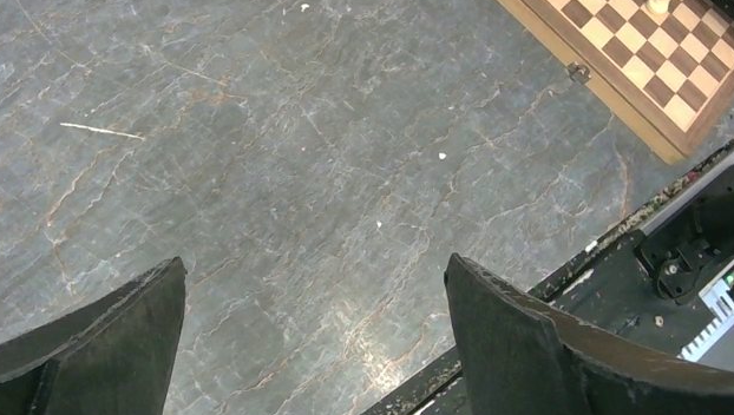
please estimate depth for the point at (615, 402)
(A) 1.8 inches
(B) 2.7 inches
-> (B) 2.7 inches
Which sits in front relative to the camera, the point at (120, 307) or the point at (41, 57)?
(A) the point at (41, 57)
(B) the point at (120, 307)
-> (B) the point at (120, 307)
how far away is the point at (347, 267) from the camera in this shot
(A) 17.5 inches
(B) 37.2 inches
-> (A) 17.5 inches
